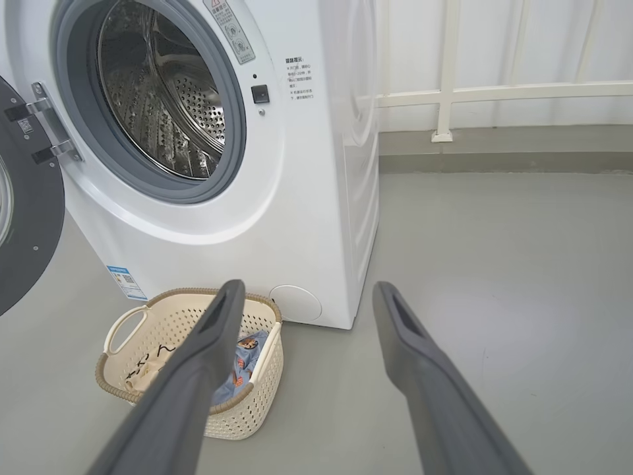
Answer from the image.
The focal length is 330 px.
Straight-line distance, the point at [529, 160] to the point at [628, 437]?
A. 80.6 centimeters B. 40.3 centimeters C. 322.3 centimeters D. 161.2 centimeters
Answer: A
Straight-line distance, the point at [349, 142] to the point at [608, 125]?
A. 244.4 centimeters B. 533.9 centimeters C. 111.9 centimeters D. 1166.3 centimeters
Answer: C
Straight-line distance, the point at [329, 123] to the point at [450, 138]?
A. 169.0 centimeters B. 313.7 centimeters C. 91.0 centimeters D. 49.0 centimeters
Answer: C
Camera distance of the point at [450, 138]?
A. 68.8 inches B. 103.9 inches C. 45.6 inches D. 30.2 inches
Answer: C
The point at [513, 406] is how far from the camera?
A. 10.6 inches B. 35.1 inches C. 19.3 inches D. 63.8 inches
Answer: C
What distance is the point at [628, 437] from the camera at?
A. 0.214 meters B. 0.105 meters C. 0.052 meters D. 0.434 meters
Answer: D
